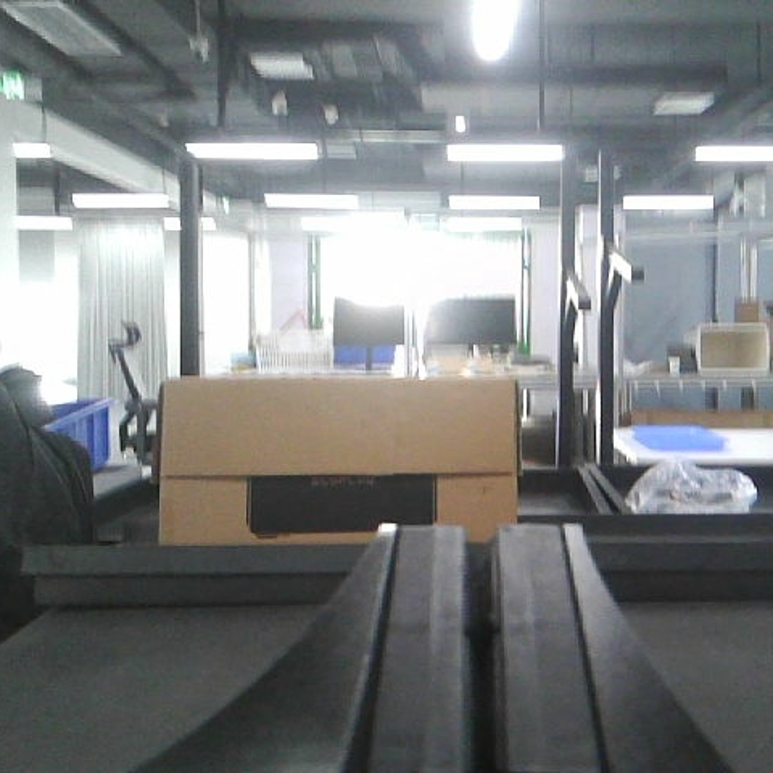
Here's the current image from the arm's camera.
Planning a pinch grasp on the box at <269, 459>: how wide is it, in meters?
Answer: 0.215 meters
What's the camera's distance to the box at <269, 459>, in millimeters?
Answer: 1037 millimeters
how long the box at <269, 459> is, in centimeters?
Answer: 45.7 centimeters
